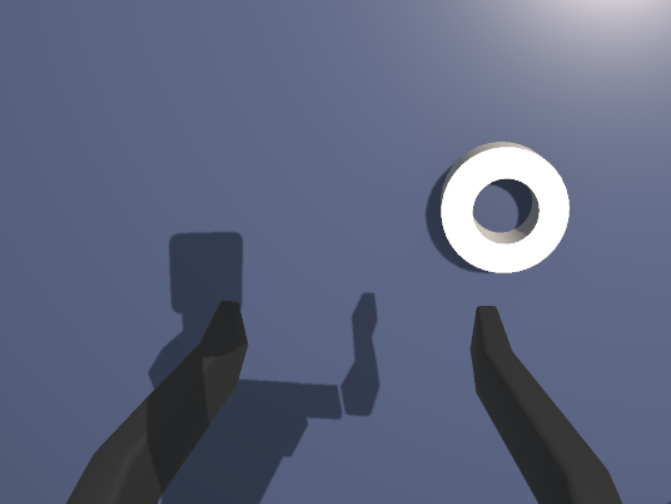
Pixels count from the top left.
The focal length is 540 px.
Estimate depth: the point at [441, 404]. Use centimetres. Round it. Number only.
30
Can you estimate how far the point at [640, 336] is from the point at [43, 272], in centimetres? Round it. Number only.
37
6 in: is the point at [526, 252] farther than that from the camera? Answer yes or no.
yes
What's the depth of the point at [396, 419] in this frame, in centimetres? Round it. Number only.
31
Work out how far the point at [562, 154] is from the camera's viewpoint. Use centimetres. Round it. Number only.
25
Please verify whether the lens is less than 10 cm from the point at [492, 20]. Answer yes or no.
no
